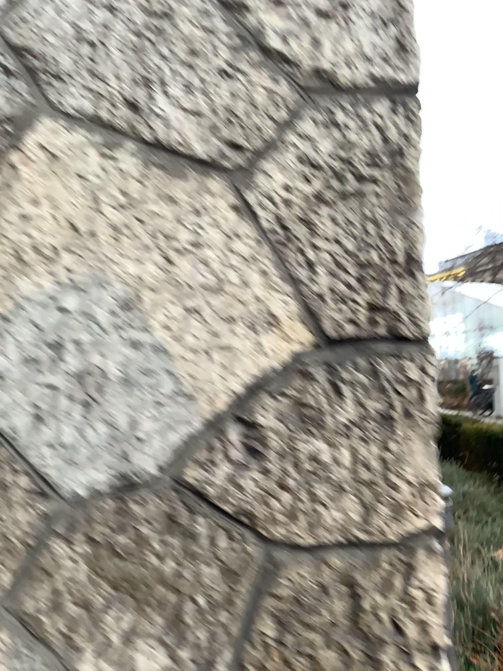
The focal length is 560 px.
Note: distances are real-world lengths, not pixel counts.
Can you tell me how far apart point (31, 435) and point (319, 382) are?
461mm

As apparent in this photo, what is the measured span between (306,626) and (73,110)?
91 cm

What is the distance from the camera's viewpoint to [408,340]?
92 centimetres

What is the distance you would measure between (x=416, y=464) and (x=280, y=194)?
0.49 metres

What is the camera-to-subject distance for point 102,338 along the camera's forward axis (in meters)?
0.89

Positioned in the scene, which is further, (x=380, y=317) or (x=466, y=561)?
(x=466, y=561)

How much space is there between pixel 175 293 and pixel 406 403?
1.35 ft

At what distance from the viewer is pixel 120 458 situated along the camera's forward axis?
0.88 metres

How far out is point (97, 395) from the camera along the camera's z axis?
885 millimetres

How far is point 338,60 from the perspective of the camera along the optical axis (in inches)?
37.7

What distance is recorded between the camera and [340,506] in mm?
878

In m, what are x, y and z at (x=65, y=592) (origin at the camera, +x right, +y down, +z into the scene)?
(-0.28, 0.40, 0.85)

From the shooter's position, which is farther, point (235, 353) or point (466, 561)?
point (466, 561)

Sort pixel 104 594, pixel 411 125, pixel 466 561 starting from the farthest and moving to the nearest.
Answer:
pixel 466 561
pixel 411 125
pixel 104 594

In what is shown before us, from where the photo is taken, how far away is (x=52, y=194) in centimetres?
92

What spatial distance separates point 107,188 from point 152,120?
137mm

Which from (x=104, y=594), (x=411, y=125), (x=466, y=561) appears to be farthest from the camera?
(x=466, y=561)

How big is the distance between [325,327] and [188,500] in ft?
1.14

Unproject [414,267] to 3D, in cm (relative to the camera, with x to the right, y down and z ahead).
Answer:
(27, -10, 92)

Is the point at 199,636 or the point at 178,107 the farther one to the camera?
the point at 178,107

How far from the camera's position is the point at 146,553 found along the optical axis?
864 mm

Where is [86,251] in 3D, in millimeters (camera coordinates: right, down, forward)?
(-266, -124, 909)

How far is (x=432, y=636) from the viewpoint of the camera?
0.87 metres
